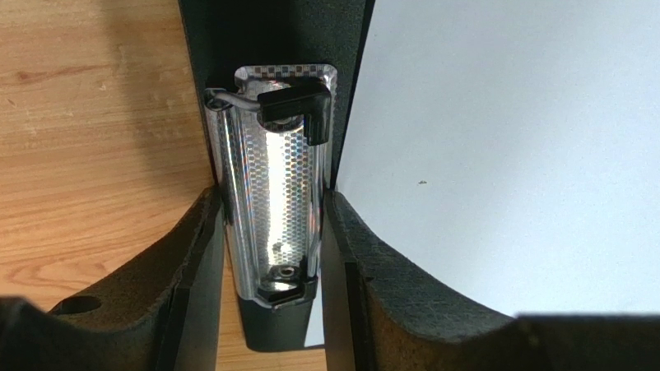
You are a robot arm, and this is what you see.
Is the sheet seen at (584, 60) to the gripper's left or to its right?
right

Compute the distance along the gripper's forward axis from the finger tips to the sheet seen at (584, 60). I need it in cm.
approximately 1.5cm

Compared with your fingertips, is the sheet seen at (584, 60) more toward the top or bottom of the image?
top

